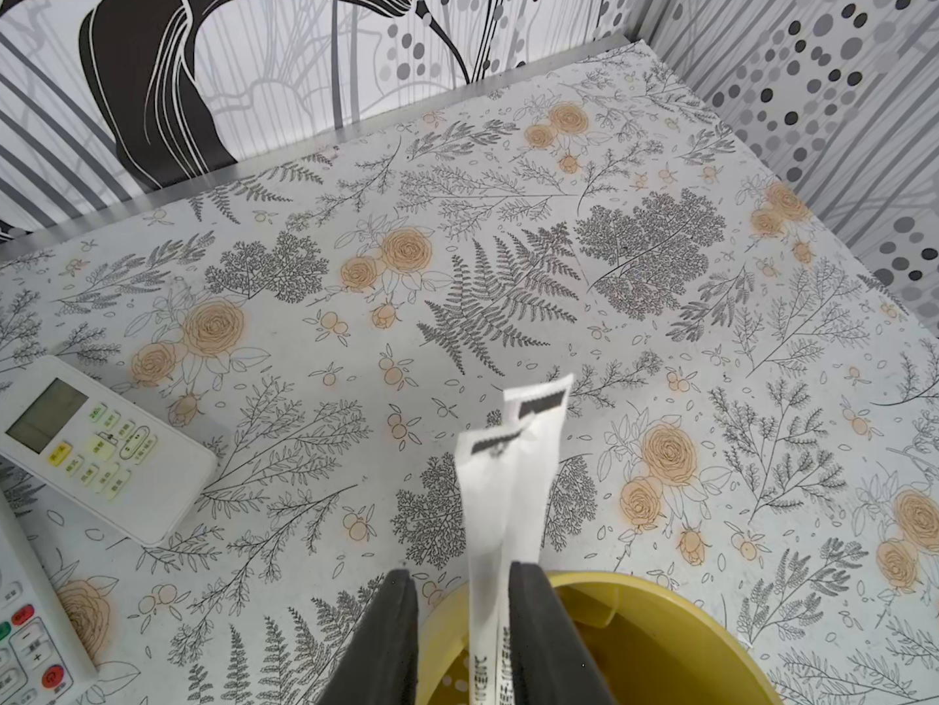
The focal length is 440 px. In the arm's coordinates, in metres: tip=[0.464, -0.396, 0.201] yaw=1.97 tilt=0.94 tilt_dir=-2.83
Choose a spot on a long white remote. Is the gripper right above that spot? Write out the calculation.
Long white remote: pixel (3, 654)
Going straight down, the gripper lands at: (458, 584)
Gap right in the picture ≈ -0.200 m
Gap up in the picture ≈ -0.029 m
Picture right, in the arm's axes = (cos(yaw), sin(yaw)) = (cos(1.97), sin(1.97)) = (-0.389, 0.921)
Picture up, in the arm's axes = (-sin(yaw), cos(yaw)) = (-0.921, -0.389)
Move = gap right * picture right + gap up * picture up = -0.200 * (-0.389, 0.921) + (-0.029) * (-0.921, -0.389) = (0.105, -0.173) m
Goal = tip + move = (0.464, -0.396) + (0.105, -0.173) = (0.569, -0.569) m
Length of the move = sqrt(0.105^2 + (-0.173)^2) = 0.202 m
Lined up (within 0.02 m)? 0.202 >= 0.02, so no
